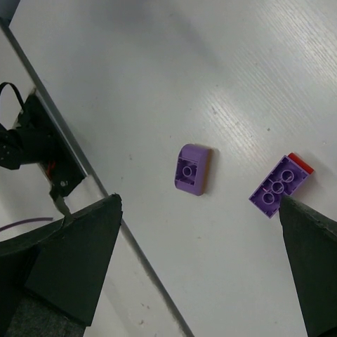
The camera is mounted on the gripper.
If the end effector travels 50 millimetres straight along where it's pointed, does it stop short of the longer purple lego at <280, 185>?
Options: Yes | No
Yes
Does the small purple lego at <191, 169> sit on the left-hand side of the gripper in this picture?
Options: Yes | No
Yes
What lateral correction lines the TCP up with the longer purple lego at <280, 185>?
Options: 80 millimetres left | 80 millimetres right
80 millimetres right
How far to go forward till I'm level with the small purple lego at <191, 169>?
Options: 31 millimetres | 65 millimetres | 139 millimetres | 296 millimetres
139 millimetres
